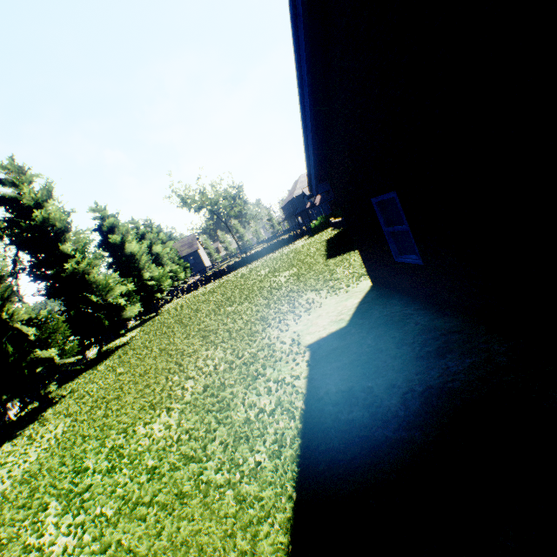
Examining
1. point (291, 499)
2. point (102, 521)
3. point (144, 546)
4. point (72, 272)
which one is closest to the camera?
point (291, 499)

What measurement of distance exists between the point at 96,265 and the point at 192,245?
52109 mm

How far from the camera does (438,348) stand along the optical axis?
4461mm

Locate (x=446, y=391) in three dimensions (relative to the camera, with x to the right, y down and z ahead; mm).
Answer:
(2137, 1438, 3553)

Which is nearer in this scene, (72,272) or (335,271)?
(335,271)

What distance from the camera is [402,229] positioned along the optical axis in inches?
231

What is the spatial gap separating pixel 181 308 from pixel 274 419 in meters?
21.1

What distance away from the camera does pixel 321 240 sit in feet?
80.6

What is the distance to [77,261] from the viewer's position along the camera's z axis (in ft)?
59.9

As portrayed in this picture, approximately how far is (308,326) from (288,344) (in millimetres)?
833

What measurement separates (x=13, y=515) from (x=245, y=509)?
5408 mm

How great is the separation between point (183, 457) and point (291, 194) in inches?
2775

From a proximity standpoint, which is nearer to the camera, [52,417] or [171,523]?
[171,523]

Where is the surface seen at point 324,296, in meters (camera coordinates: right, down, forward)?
(1.57, 0.61, 9.58)

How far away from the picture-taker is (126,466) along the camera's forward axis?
519 cm

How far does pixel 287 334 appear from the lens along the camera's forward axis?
309 inches

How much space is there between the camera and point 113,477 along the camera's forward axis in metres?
5.05

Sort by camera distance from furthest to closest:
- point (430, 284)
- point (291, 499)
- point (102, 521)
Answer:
point (430, 284) → point (102, 521) → point (291, 499)

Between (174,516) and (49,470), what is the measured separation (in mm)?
4960

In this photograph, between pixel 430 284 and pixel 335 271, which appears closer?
pixel 430 284

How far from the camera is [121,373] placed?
1177 cm

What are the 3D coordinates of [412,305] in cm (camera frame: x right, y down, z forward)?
(308, 61, 638)

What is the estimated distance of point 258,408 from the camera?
512cm
